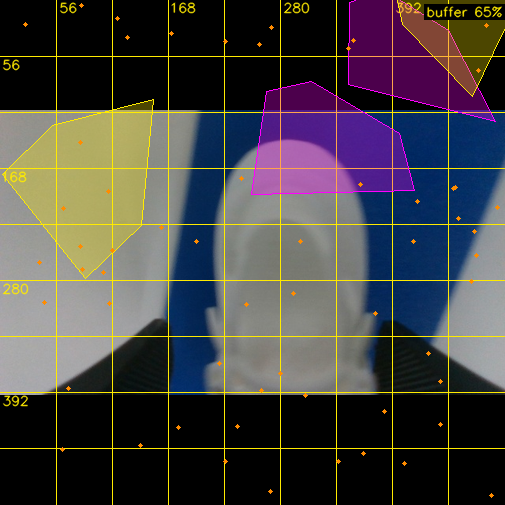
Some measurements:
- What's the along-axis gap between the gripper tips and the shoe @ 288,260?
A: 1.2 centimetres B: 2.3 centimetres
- B
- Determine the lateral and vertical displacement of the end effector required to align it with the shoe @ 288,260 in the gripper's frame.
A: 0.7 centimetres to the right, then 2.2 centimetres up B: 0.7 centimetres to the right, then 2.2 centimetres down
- A
